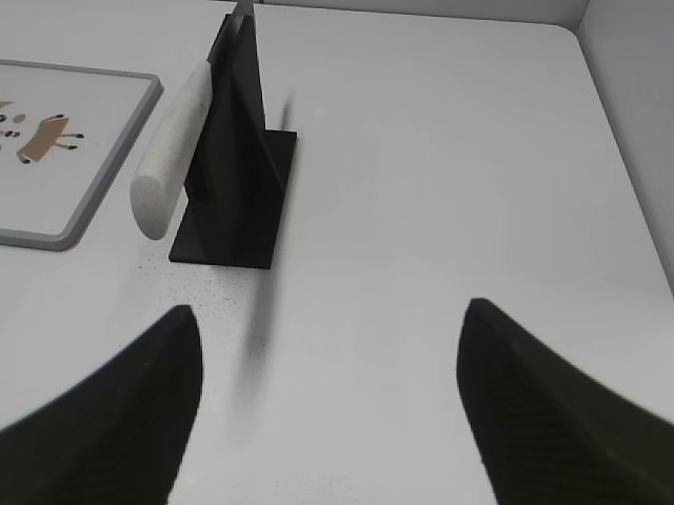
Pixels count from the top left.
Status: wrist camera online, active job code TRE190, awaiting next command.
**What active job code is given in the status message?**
The active job code is TRE190.

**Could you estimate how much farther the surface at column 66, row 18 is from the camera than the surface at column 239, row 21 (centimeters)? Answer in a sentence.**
Depth-wise, the surface at column 66, row 18 exceeds the surface at column 239, row 21 by 22.3 cm.

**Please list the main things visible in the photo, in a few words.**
Black stand, white rounded cylindrical piece, grey-edged board, white surface, two dark gripper fingers

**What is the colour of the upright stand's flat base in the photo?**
Black

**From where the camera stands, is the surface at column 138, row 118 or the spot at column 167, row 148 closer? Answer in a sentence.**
The nearer to the camera, of the surface at column 138, row 118 and the spot at column 167, row 148, is the spot at column 167, row 148.

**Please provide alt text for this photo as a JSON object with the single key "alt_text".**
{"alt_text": "A black stand with a white cylindrical piece on a white surface, beside a grey-edged board, with two dark gripper fingers in the foreground."}

